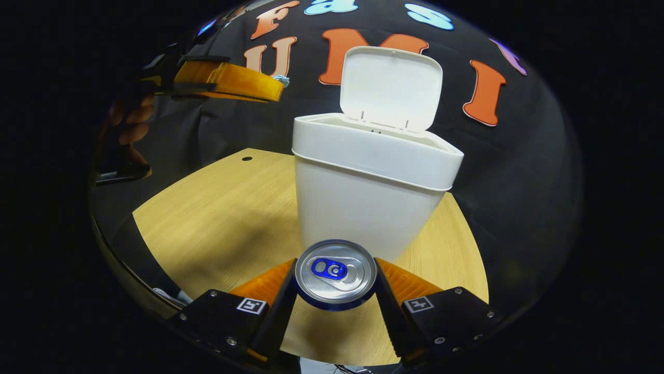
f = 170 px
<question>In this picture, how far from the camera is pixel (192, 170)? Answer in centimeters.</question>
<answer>around 70.4cm</answer>
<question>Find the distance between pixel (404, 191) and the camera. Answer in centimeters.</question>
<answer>around 16.3cm</answer>
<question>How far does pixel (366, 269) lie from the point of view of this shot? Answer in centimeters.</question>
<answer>around 11.3cm</answer>
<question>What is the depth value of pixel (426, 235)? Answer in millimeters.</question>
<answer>around 386mm</answer>
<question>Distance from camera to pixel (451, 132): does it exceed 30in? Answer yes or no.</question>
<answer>no</answer>
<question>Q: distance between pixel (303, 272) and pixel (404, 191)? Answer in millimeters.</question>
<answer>around 131mm</answer>
